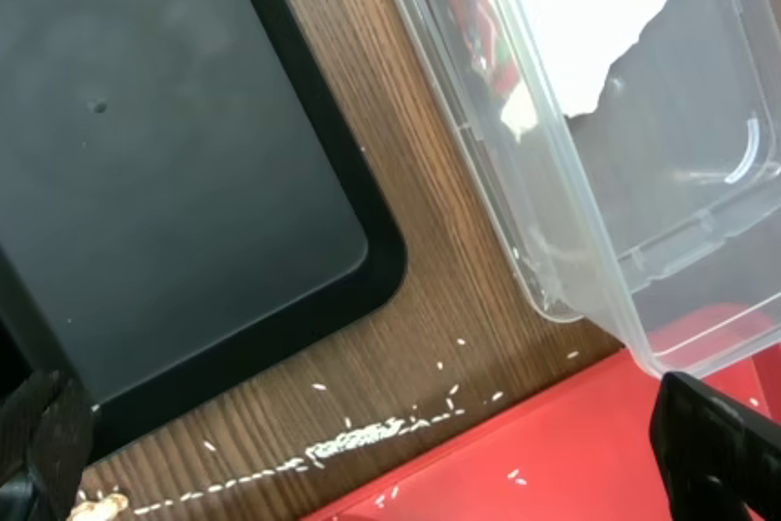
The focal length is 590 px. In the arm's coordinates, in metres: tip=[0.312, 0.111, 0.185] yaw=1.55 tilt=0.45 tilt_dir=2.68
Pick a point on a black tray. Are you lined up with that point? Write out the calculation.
Black tray: pixel (97, 139)
Going straight down, the gripper lands at: (287, 242)
Gap right in the picture ~ -0.086 m
Gap up in the picture ~ 0.048 m
Picture right, in the arm's axes = (cos(yaw), sin(yaw)) = (cos(1.55), sin(1.55)) = (0.021, 1.000)
Picture up, in the arm's axes = (-sin(yaw), cos(yaw)) = (-1.000, 0.021)
Move = gap right * picture right + gap up * picture up = -0.086 * (0.021, 1.000) + 0.048 * (-1.000, 0.021) = (-0.050, -0.085) m
Goal = tip + move = (0.312, 0.111) + (-0.050, -0.085) = (0.262, 0.026) m
Distance to move = sqrt((-0.050)**2 + (-0.085)**2) = 0.099 m
Lined up (within 0.02 m)? 0.099 >= 0.02, so no
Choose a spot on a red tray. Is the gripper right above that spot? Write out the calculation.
Red tray: pixel (570, 458)
Going straight down, the gripper lands at: (287, 242)
Gap right in the picture ~ 0.156 m
Gap up in the picture ~ -0.124 m
Picture right, in the arm's axes = (cos(yaw), sin(yaw)) = (cos(1.55), sin(1.55)) = (0.021, 1.000)
Picture up, in the arm's axes = (-sin(yaw), cos(yaw)) = (-1.000, 0.021)
Move = gap right * picture right + gap up * picture up = 0.156 * (0.021, 1.000) + (-0.124) * (-1.000, 0.021) = (0.127, 0.153) m
Goal = tip + move = (0.312, 0.111) + (0.127, 0.153) = (0.439, 0.264) m
Distance to move = sqrt(0.127**2 + 0.153**2) = 0.199 m
Lined up (within 0.02 m)? 0.199 >= 0.02, so no
